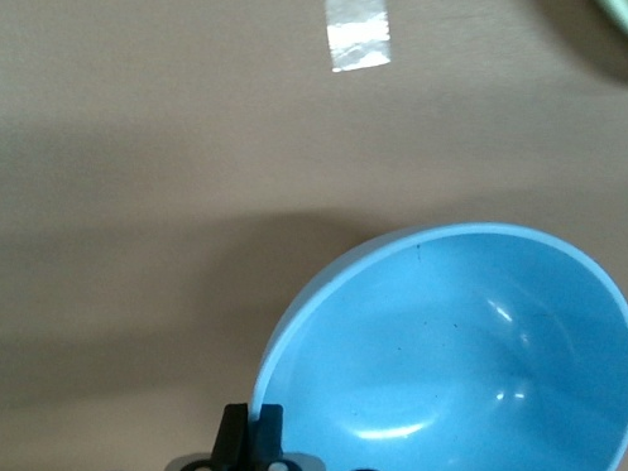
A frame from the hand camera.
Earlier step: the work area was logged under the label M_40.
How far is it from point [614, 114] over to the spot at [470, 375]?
Roughly 5.5 in
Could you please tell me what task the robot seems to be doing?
The gripper seems to be grasping or releasing a blue bowl by its rim.
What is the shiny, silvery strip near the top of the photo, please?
A piece of tape
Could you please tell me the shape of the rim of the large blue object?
Round
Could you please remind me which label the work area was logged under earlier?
The work area was logged under the label M_40.
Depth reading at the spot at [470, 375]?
Roughly 7.7 in
